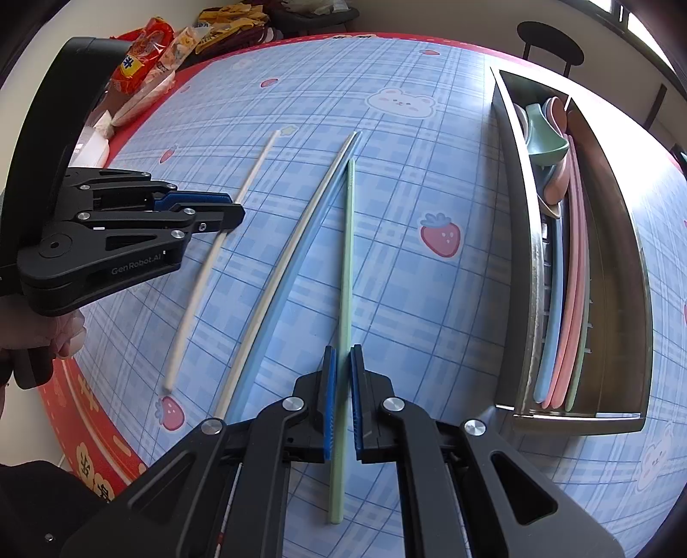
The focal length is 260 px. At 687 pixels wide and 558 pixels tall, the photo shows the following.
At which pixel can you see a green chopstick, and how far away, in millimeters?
(347, 257), 151 millimeters

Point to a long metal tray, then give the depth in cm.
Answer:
(521, 257), 11.0 cm

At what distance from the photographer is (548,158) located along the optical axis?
0.342 ft

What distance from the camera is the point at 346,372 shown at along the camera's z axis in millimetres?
124

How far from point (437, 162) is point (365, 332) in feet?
0.43

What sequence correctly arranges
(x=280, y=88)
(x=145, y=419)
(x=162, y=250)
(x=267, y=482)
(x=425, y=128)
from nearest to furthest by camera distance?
(x=267, y=482)
(x=162, y=250)
(x=145, y=419)
(x=425, y=128)
(x=280, y=88)

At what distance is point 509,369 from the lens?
0.10 m

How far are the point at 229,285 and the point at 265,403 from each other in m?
0.08

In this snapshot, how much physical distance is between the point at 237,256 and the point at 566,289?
0.696 ft

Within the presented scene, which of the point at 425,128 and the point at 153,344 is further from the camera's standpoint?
the point at 425,128

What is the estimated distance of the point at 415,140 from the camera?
0.586ft

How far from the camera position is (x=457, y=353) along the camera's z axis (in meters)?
0.12

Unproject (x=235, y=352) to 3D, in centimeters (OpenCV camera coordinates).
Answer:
(-6.3, 4.0, 14.4)

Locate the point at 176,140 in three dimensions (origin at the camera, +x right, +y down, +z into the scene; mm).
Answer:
(-218, -192, 260)

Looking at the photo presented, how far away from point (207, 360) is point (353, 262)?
0.357ft

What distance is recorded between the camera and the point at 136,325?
0.17m

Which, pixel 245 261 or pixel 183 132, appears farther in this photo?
pixel 183 132

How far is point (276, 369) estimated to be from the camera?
0.14 meters

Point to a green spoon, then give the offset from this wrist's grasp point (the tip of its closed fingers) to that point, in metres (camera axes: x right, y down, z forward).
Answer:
[543, 143], offset (0.138, -0.134, -0.007)

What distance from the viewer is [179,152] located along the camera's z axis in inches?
9.56
